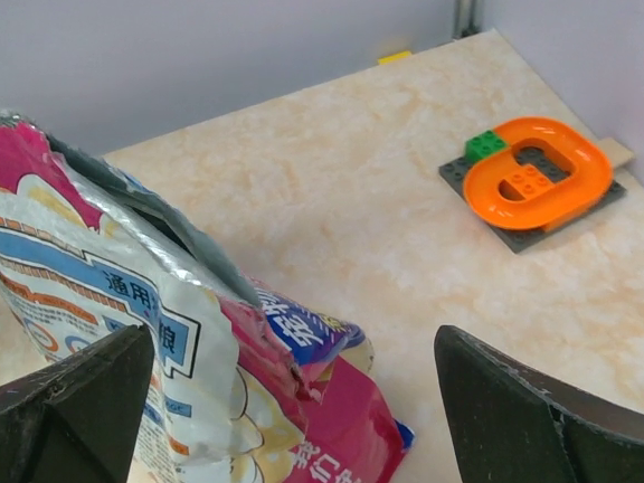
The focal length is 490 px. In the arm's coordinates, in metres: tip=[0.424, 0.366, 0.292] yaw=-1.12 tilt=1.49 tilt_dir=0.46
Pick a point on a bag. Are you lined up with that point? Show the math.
Bag: at (274, 442)
Spot straight below the gripper: (329, 445)
Error right in the image ≈ -0.020 m
Error up in the image ≈ -0.011 m
Image right, in the arm's axes = (cos(yaw), sin(yaw)) = (cos(-1.12), sin(-1.12)) = (0.436, -0.900)
Image up, in the arm's axes = (-sin(yaw), cos(yaw)) = (0.900, 0.436)
Move = error right · image right + error up · image up = -0.020 · (0.436, -0.900) + (-0.011) · (0.900, 0.436) = (-0.019, 0.013) m
New position = tip + move = (0.424, 0.366) + (-0.019, 0.013) = (0.405, 0.379) m
Distance to move = √((-0.019)² + 0.013²) = 0.023 m
Lined up (within 0.02 m)? 0.023 ≥ 0.02, so no
